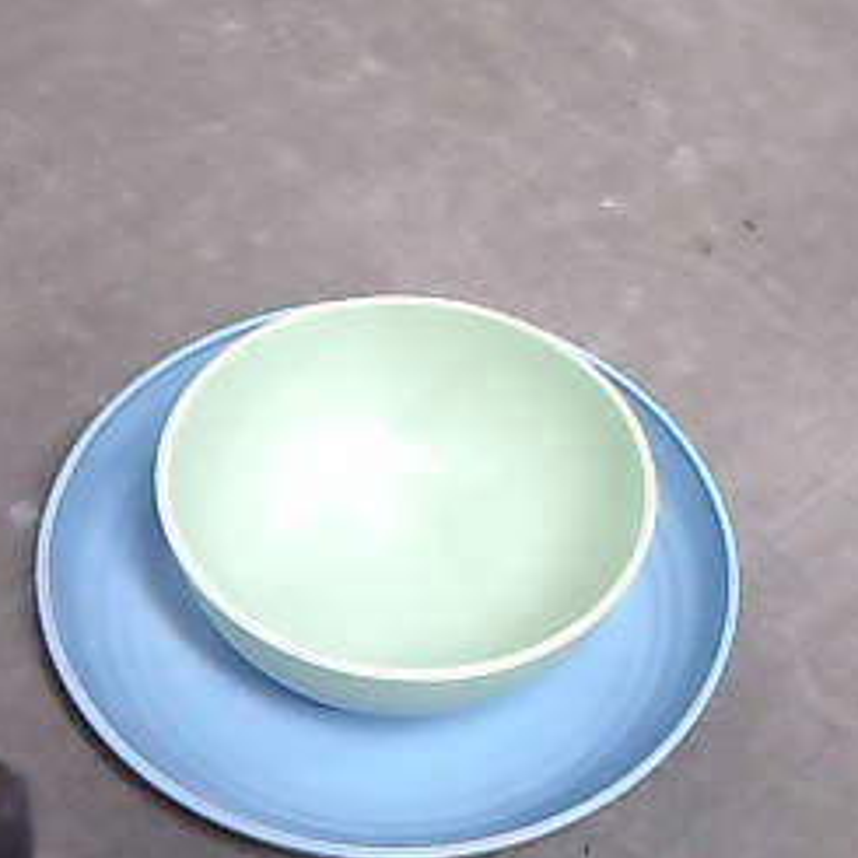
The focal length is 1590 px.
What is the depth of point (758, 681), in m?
0.482
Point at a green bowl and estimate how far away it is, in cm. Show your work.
Location: (407, 495)
Opposite edges: (207, 613), (600, 377)
Size in pixels = √((600 - 207)² + (613 - 377)²) = 458 px
Real size ≈ 13.9 cm
Depth = focal length · real size / size in pixels = 1590 · 13.9 / 458 = 48.3 cm
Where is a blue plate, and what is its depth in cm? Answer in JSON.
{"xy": [299, 775], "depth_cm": 43.3}
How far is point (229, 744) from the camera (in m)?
0.435
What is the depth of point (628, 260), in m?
0.596
